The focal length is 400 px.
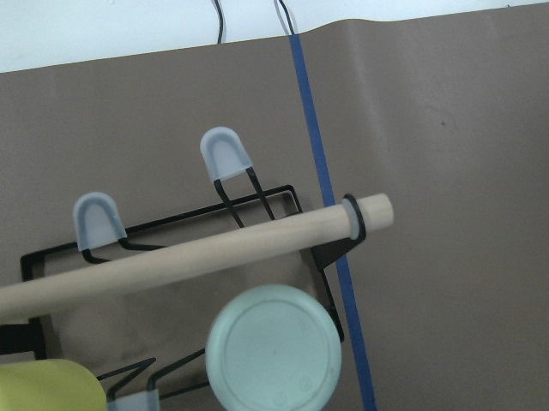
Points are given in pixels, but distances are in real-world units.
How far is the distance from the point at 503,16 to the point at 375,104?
0.168m

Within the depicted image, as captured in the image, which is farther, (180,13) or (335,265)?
(180,13)

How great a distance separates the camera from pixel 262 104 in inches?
14.52

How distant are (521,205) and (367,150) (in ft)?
0.466

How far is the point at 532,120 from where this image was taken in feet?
1.207

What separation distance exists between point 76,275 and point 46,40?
0.468m

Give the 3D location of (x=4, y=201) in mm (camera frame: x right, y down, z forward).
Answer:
(-233, -5, 342)

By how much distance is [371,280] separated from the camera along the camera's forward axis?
0.329 metres

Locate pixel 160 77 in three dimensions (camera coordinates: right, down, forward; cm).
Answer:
(-10.7, -12.2, 37.4)

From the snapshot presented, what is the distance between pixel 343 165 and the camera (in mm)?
354

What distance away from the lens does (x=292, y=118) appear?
0.365 m

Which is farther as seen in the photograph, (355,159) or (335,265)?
(355,159)

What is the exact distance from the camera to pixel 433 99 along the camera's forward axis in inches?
14.63

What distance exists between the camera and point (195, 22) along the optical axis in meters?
0.507

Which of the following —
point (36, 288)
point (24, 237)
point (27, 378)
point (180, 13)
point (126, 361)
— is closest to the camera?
point (36, 288)

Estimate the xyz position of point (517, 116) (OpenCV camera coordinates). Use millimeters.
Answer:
(226, -85, 369)

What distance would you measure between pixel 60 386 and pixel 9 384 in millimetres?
34

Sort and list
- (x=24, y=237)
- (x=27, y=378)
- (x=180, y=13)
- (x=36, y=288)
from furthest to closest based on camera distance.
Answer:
1. (x=180, y=13)
2. (x=24, y=237)
3. (x=27, y=378)
4. (x=36, y=288)

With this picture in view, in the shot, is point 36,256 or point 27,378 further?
point 36,256

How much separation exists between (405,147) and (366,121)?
42 millimetres

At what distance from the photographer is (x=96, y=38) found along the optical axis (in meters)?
0.499

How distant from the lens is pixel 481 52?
385 millimetres

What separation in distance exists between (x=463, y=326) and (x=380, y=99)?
21.0 centimetres
